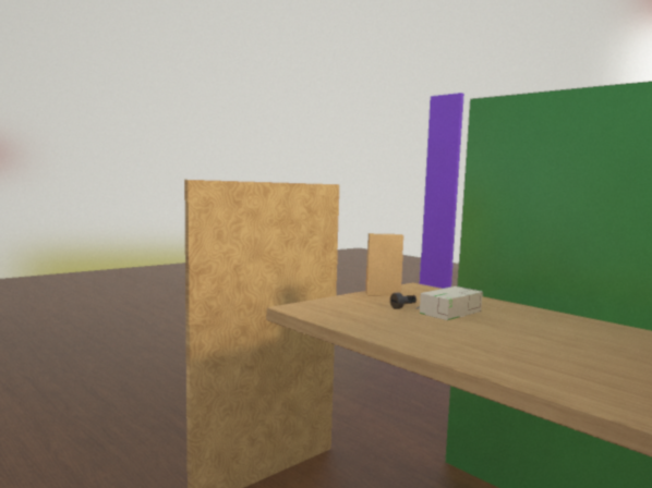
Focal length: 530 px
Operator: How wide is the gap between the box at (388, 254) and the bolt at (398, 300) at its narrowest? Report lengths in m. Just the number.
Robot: 0.109
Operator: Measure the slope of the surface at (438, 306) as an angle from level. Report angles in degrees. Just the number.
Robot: 90
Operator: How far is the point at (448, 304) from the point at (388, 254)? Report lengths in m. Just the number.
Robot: 0.260
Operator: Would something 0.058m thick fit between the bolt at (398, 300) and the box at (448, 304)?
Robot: no
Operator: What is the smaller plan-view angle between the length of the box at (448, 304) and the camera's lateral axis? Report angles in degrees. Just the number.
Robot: 42
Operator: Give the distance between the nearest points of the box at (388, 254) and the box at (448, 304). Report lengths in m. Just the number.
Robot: 0.142
